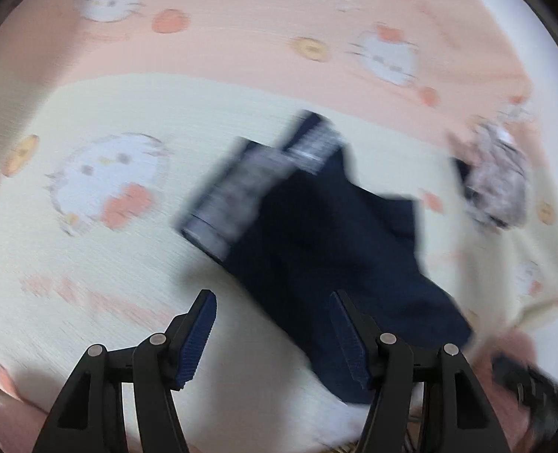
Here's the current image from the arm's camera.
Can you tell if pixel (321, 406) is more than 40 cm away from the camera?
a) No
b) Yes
a
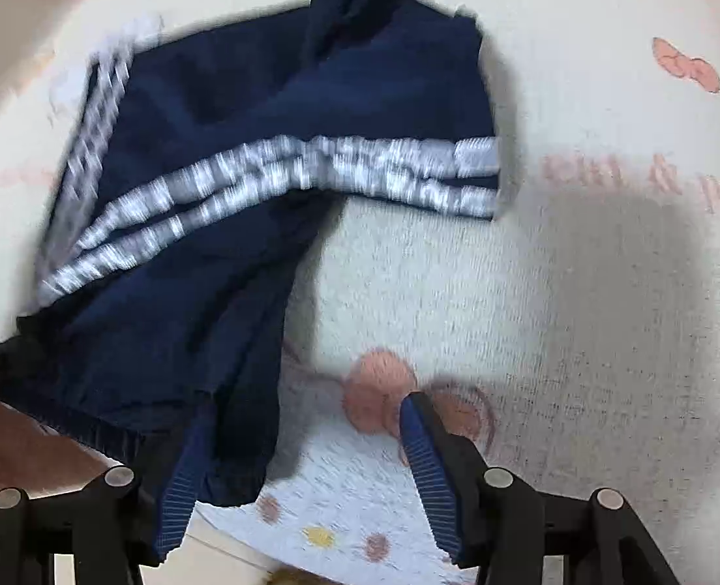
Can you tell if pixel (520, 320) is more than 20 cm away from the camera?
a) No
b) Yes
a
